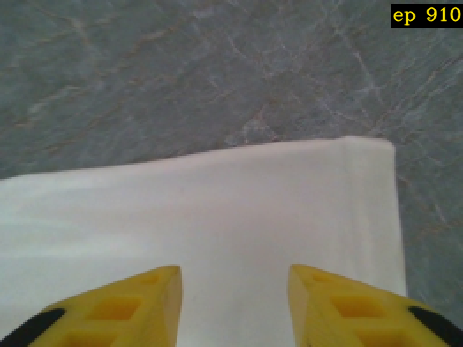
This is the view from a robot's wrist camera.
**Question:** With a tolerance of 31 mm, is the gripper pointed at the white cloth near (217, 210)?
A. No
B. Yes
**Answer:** B.

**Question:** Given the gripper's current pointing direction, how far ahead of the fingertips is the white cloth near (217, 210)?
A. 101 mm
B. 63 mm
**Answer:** B.

